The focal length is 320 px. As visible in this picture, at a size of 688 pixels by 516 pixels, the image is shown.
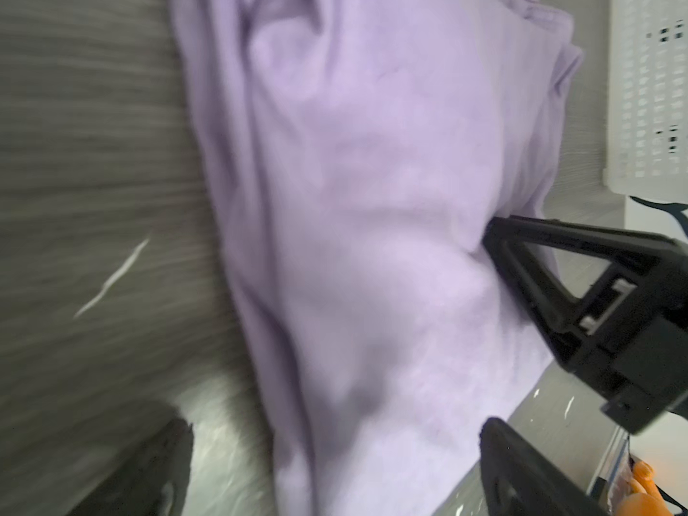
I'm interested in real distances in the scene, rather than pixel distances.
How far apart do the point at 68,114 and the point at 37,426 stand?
6.9 cm

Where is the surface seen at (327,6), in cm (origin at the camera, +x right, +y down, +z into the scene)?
(-0.5, -6.3, 8.7)

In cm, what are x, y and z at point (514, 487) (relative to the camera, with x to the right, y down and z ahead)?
(4.0, 5.1, 7.9)

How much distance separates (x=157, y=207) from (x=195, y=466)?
2.94 inches

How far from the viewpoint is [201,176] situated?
9.4 centimetres

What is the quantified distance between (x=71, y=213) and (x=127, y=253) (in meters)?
0.015

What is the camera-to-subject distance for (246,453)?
0.111m

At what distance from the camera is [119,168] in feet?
0.267

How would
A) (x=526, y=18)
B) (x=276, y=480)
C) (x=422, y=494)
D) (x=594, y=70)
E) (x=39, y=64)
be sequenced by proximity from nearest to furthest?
(x=39, y=64), (x=276, y=480), (x=422, y=494), (x=526, y=18), (x=594, y=70)

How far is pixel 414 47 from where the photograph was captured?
0.104 m

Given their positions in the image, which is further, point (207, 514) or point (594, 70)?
point (594, 70)

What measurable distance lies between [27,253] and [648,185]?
1.705ft

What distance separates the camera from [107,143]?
0.079 m

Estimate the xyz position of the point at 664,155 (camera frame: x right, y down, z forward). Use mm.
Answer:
(343, -103, 360)

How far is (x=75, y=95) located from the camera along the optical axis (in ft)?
0.245

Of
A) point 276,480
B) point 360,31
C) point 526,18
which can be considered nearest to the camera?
point 360,31

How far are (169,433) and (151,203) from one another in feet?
0.189

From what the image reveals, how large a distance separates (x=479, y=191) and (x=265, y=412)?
123 millimetres

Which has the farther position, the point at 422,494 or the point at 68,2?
the point at 422,494

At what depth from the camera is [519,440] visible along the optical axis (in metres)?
0.083

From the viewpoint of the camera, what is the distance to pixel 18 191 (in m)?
0.069

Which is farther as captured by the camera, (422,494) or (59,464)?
(422,494)

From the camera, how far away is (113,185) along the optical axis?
8.1cm
